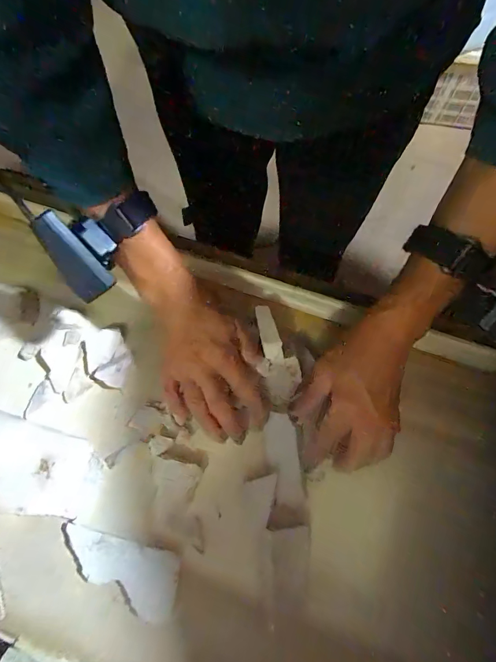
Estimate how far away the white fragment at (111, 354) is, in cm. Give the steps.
Edge pixels: (108, 327), (108, 388)
Actual size ≈ 6.7 cm
Size in the image = 388 - 327 = 61 px
Focal length ≈ 360 px
Depth = focal length × actual size / size in the image = 360 × 6.7 / 61 = 39.5 cm
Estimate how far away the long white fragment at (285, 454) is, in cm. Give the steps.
Edge pixels: (275, 412), (293, 508)
Actual size ≈ 9.6 cm
Size in the image = √((293 - 275)² + (508 - 412)²) = 98 px
Depth = focal length × actual size / size in the image = 360 × 9.6 / 98 = 35.3 cm
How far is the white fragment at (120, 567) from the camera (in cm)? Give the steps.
Edge pixels: (63, 539), (179, 575)
Actual size ≈ 10.9 cm
Size in the image = √((179 - 63)² + (575 - 539)²) = 121 px
Depth = focal length × actual size / size in the image = 360 × 10.9 / 121 = 32.4 cm
